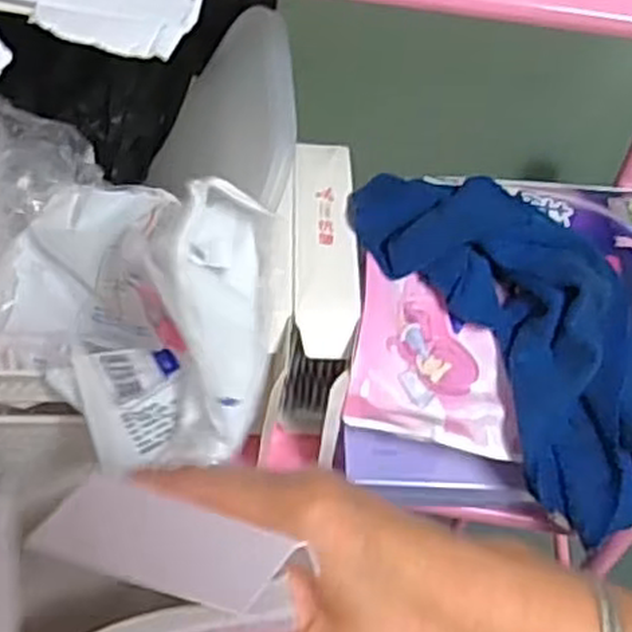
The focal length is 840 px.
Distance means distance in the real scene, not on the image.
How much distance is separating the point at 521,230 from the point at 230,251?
200mm

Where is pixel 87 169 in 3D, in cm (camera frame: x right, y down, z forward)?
(-13.9, -9.0, 50.0)

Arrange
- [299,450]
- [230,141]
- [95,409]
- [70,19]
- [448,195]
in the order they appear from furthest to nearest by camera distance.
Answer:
1. [299,450]
2. [448,195]
3. [230,141]
4. [95,409]
5. [70,19]

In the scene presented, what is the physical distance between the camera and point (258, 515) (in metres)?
0.283

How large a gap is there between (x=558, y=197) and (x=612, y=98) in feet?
0.300

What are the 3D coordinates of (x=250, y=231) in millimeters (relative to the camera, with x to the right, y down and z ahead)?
(-31, -41, 395)

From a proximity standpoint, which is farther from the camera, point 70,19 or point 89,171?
point 89,171

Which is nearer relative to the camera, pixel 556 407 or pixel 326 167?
pixel 556 407

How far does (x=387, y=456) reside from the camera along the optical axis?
552 millimetres

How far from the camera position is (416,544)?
11.80 inches

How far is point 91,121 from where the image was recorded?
54.4 cm

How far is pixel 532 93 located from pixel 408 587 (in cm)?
48.7

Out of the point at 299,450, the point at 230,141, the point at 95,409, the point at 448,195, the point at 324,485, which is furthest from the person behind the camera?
the point at 299,450

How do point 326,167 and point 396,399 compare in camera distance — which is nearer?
point 396,399

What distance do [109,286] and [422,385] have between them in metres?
0.191

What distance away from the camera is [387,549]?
289 millimetres

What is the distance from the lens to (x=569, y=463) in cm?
48.9

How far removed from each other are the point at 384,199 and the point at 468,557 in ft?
0.936

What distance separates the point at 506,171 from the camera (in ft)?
2.318

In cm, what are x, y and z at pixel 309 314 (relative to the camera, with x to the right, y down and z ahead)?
(-0.4, -0.2, 49.9)

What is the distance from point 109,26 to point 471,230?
0.851ft

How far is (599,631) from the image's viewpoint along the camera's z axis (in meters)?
0.297

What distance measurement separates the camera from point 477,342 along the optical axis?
53.2 cm
